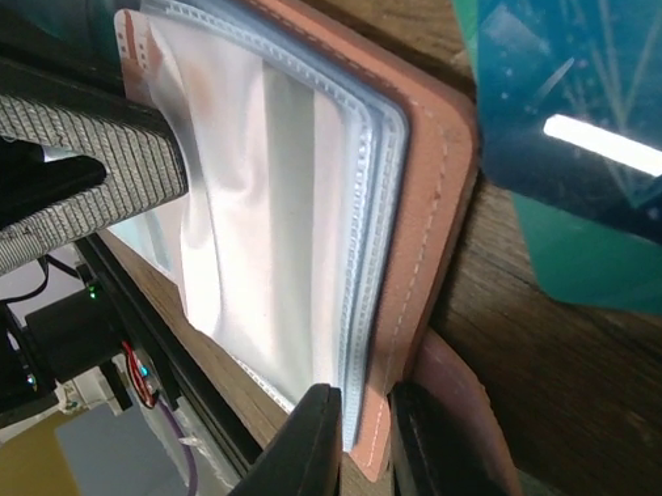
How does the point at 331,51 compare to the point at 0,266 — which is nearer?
the point at 331,51

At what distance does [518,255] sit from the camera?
0.060 metres

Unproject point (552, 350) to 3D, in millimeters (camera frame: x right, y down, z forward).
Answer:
(28, 13, 63)

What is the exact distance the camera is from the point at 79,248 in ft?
1.517

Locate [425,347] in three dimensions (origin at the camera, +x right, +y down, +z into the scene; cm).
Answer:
(1.5, 1.6, 8.2)

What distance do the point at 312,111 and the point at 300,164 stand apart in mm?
10

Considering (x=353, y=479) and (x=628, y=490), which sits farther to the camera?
(x=353, y=479)

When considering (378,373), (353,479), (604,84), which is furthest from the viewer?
(353,479)

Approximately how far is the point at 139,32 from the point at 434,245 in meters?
0.073

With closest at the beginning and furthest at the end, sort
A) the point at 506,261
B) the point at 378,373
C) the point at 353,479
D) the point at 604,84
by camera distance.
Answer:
the point at 604,84 < the point at 506,261 < the point at 378,373 < the point at 353,479

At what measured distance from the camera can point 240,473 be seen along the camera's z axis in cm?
32.1

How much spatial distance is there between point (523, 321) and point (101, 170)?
0.084m

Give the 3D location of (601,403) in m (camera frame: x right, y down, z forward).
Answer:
(0.032, 0.019, 0.060)

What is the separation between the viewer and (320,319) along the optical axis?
3.72 inches

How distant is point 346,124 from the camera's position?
0.066 metres

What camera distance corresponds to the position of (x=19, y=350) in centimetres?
39.3

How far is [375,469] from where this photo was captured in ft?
0.373

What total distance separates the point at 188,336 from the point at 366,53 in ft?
0.764

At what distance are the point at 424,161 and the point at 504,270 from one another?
1.7 cm

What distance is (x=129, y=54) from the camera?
105mm

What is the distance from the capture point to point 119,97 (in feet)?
0.318

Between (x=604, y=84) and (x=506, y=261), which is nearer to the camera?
(x=604, y=84)

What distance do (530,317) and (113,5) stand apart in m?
0.098
